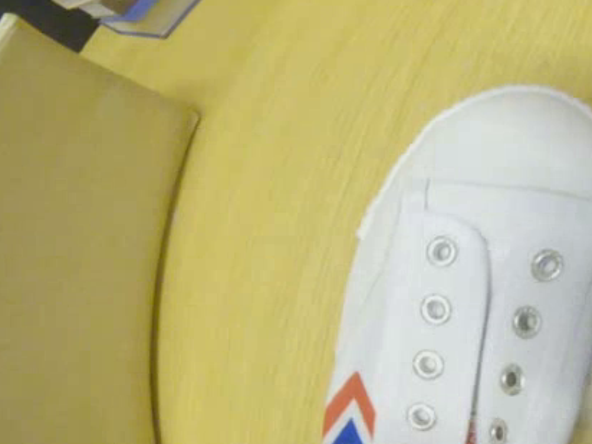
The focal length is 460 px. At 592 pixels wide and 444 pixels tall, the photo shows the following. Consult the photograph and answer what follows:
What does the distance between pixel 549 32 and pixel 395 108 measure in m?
0.08

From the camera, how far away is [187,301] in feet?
0.84

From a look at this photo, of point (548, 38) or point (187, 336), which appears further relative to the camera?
point (187, 336)

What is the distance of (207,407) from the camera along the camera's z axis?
234mm

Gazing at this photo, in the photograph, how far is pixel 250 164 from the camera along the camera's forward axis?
25.4 centimetres

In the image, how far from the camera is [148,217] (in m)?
0.27

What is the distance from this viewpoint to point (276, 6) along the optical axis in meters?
0.31

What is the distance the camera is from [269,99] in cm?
26.5

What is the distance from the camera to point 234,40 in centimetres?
31.7

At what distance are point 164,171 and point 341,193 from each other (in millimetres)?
130

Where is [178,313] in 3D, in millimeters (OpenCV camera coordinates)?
(-73, 54, 260)

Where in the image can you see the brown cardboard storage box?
(39, 283)

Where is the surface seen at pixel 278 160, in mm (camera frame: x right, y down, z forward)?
(-11, -36, 243)

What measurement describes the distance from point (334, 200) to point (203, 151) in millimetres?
115

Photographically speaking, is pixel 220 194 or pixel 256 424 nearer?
pixel 256 424

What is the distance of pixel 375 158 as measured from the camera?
20.6 cm

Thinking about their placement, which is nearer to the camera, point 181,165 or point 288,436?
point 288,436

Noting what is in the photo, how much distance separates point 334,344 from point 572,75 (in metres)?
0.17
